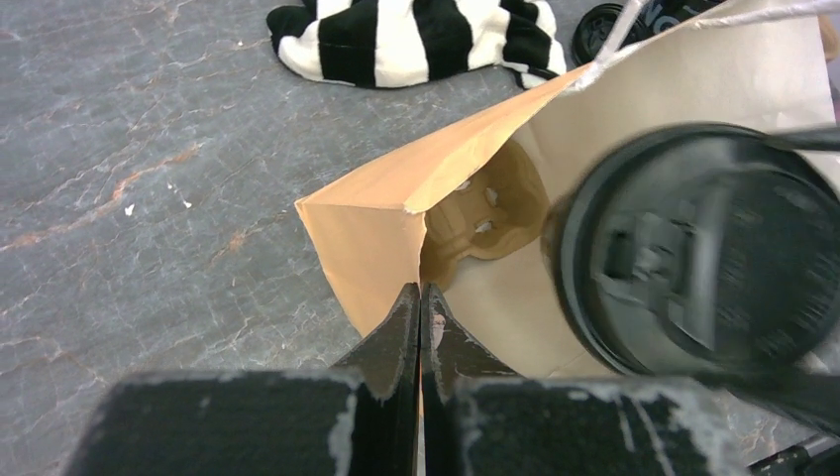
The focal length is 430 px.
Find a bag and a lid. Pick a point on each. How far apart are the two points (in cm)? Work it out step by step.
Bag: pixel (397, 212), depth ≈ 13.0 cm
Lid: pixel (698, 238), depth ≈ 12.8 cm
Difference across the image ≈ 9.1 cm
Depth difference = 13.0 − 12.8 = 0.2 cm
Distance = √(difference across the image² + depth difference²) = √(9.1² + 0.2²) = 9.1 cm
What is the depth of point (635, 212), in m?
0.13
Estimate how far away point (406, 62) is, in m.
0.44
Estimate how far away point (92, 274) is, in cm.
35.7
